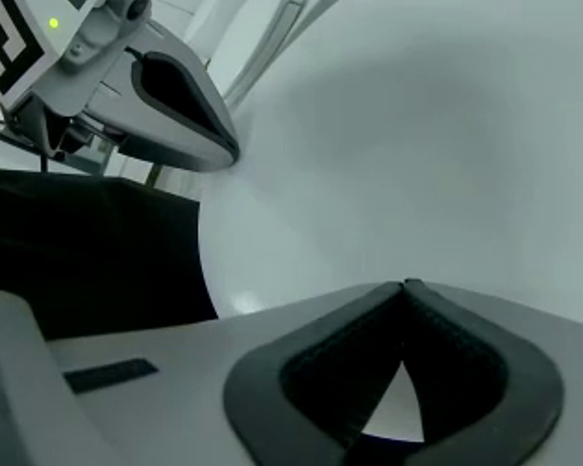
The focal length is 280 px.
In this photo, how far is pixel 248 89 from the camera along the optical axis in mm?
743

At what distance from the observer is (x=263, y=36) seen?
2.115 ft

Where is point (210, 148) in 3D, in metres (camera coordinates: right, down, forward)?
(-0.056, -0.053, 0.191)

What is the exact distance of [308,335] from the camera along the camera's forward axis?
3.18 inches

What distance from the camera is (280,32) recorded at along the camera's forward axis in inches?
25.72

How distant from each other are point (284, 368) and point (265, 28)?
2.597 feet

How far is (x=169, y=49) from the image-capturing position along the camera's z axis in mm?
174

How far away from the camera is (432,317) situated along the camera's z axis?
0.293 feet

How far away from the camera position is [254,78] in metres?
0.720

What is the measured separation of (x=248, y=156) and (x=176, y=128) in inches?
2.30

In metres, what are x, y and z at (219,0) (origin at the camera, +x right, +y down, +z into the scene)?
(-0.507, -1.195, 1.278)

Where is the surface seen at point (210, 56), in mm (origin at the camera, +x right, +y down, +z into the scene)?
(-568, -1009, 1566)

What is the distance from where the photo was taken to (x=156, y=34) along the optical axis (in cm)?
16.9

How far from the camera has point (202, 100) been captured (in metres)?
0.193

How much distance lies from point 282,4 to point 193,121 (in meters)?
0.656
